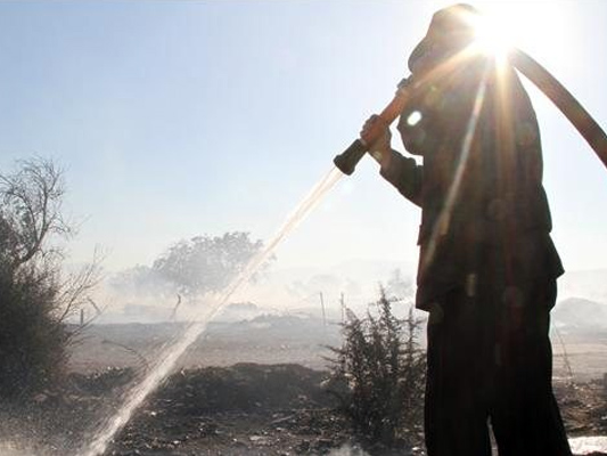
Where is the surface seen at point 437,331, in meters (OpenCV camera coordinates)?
(0.43, 0.33, 2.22)

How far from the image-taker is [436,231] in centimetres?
224

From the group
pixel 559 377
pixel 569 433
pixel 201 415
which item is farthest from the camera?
pixel 559 377

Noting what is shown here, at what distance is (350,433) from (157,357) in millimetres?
11044

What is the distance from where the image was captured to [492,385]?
211 cm

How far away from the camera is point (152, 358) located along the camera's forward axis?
19080mm

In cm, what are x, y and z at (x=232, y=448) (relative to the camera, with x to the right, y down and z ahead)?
(-85, 266, 841)

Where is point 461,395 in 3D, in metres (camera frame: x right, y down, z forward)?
(0.49, 0.52, 2.14)

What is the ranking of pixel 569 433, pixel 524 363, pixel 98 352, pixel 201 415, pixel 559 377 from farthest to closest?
pixel 98 352
pixel 559 377
pixel 201 415
pixel 569 433
pixel 524 363

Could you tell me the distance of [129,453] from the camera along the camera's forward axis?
7577 millimetres

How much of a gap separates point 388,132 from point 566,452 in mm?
1232

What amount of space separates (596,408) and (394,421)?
323 centimetres

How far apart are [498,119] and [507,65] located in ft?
0.70

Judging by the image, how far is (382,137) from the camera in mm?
2559

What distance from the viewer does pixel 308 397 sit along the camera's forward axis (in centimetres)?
1195

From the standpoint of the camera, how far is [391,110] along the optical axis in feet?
7.93

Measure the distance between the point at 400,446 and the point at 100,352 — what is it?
21.2 meters

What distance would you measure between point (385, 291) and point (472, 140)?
7.12m

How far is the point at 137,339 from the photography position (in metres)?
40.5

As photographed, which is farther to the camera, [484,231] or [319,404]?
[319,404]

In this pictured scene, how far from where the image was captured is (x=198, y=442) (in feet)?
28.2

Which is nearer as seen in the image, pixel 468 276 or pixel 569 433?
pixel 468 276

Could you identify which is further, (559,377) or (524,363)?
(559,377)
